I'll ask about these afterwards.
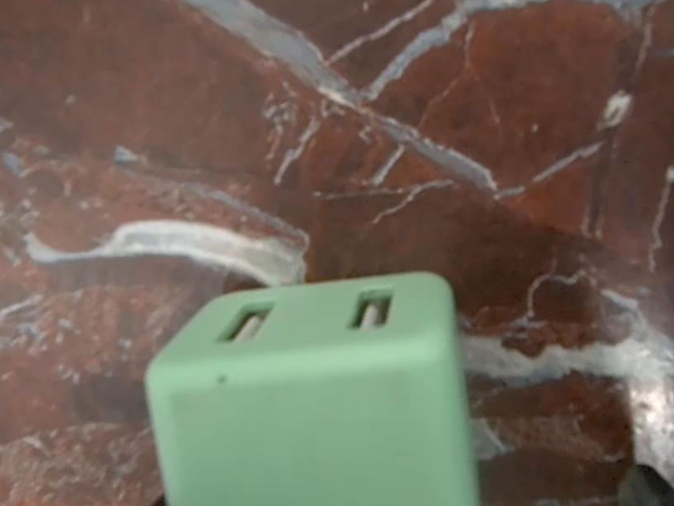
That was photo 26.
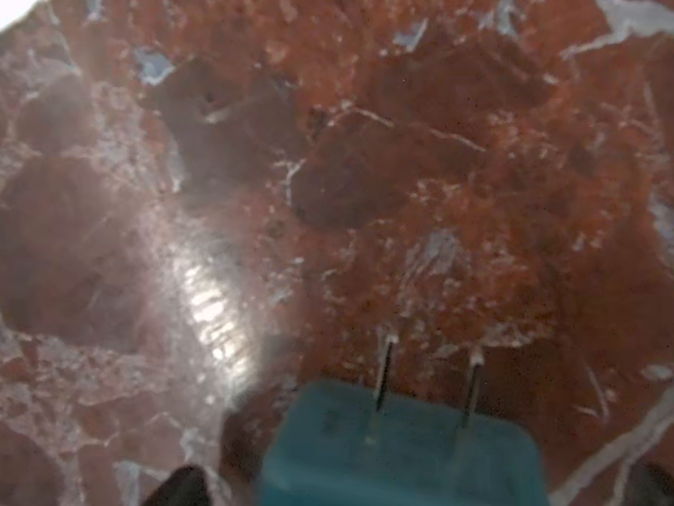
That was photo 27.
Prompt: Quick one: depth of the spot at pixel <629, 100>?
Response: 3 in

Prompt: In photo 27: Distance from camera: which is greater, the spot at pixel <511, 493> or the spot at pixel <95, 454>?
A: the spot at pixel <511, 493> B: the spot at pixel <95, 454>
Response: B: the spot at pixel <95, 454>

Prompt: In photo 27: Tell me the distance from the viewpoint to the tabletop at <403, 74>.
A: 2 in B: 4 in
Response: B: 4 in

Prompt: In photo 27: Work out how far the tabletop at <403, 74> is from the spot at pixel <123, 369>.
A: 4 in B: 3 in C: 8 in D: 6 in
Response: B: 3 in

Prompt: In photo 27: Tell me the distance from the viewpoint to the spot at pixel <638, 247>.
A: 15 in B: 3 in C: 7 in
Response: B: 3 in

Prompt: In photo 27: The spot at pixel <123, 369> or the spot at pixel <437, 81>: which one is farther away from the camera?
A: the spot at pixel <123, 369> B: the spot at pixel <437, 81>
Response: A: the spot at pixel <123, 369>

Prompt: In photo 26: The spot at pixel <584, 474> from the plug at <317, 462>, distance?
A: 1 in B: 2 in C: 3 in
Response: B: 2 in

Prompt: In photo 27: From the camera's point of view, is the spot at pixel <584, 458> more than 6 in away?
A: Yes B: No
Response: B: No

